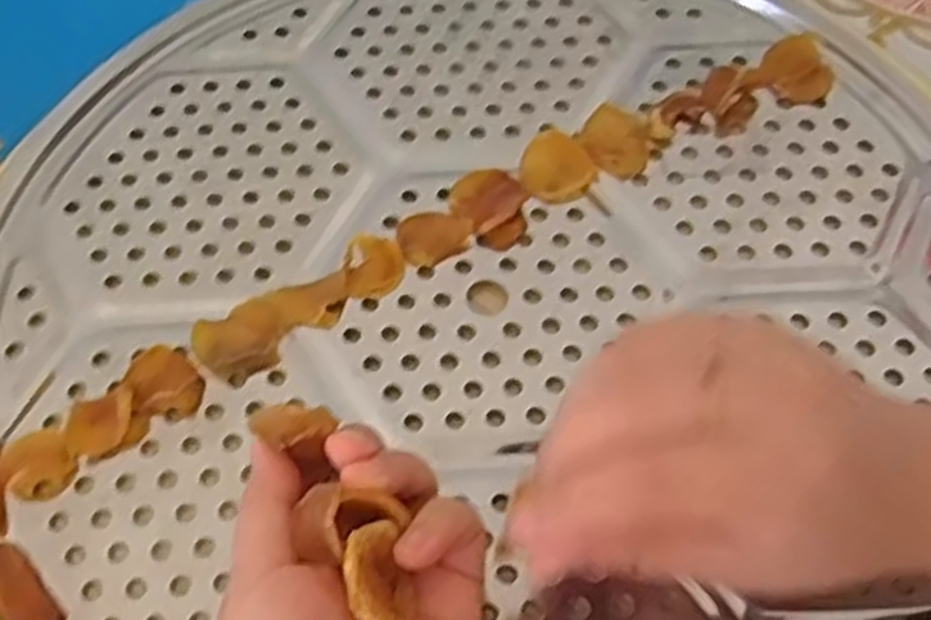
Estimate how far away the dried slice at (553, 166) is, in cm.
43.1
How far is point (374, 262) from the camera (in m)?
0.398
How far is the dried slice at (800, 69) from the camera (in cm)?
45.9
